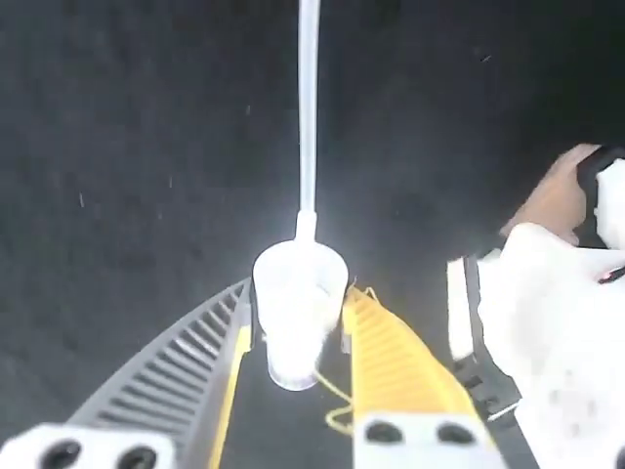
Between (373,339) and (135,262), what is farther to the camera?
(135,262)

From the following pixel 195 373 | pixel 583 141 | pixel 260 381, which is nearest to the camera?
pixel 195 373

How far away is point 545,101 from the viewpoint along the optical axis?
0.161 m

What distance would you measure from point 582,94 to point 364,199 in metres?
0.086

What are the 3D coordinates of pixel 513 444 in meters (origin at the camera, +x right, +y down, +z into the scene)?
(0.106, 0.108, 0.223)

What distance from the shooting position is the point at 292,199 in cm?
18.6

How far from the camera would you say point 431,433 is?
7.6 cm

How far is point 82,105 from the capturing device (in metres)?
0.180

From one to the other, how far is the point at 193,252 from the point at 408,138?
10.5 centimetres

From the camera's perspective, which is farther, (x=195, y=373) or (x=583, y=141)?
(x=583, y=141)

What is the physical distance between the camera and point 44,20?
6.61 inches

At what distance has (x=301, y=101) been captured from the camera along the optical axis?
0.557 feet

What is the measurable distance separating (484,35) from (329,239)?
0.096m

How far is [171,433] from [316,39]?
0.136m

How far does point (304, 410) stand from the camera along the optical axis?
23.3 centimetres

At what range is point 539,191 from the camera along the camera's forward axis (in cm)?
17.0

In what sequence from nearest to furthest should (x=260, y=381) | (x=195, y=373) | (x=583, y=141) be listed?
(x=195, y=373) < (x=583, y=141) < (x=260, y=381)

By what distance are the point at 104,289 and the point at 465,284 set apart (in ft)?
0.550

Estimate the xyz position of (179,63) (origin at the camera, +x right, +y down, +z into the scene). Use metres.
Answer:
(-0.046, -0.063, 0.169)

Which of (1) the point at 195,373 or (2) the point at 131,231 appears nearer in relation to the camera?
(1) the point at 195,373

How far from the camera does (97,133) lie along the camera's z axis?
184mm

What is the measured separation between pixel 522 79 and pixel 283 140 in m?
0.090

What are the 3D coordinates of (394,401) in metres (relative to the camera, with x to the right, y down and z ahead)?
(0.018, 0.033, 0.086)
